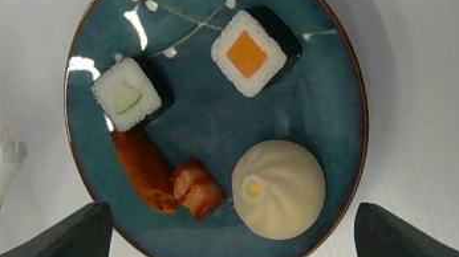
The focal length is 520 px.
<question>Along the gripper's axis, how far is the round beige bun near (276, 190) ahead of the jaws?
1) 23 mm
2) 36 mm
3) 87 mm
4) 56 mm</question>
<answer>3)</answer>
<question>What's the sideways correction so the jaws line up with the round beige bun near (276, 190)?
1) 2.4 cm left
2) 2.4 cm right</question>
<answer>2)</answer>
